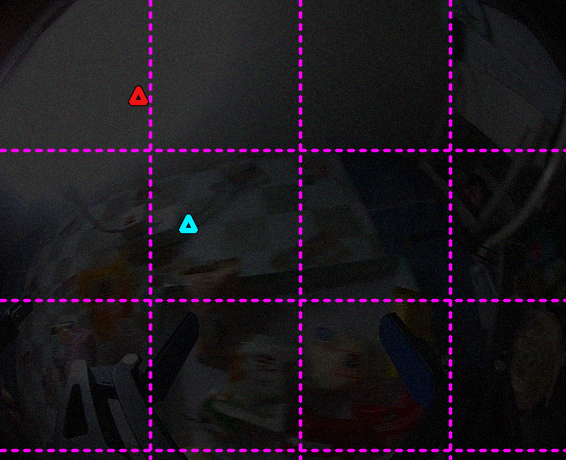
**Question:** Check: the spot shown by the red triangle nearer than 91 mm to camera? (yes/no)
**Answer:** no

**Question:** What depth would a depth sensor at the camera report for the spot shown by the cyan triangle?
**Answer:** Roughly 302 mm.

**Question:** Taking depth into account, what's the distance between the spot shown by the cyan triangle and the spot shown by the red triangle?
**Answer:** 244 mm

